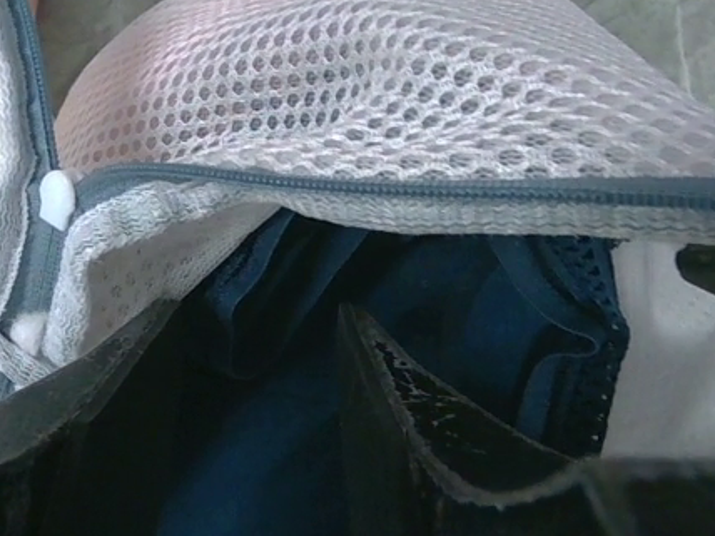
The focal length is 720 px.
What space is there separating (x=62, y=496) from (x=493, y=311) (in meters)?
0.136

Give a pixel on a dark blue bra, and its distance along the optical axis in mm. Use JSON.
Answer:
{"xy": [453, 313], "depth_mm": 191}

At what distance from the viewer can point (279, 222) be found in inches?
5.81

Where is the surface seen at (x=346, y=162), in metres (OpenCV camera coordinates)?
(-0.002, -0.016, 0.112)

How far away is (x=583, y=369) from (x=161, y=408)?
0.347 ft

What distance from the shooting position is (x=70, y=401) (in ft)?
0.291

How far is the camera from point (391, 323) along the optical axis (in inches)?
7.47

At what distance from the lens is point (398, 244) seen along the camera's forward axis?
186 millimetres

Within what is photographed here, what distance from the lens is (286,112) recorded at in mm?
125

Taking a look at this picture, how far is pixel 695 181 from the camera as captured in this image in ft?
0.311

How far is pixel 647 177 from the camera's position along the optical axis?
97 millimetres

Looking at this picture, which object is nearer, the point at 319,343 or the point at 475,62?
the point at 475,62

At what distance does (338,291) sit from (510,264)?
4.3 centimetres

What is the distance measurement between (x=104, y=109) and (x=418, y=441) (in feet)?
0.334

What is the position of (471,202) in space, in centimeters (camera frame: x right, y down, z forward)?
(1.6, -0.9, 10.2)

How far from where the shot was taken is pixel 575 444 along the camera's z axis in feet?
0.591

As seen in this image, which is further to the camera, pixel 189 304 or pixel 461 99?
pixel 189 304

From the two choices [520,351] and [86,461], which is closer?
[86,461]
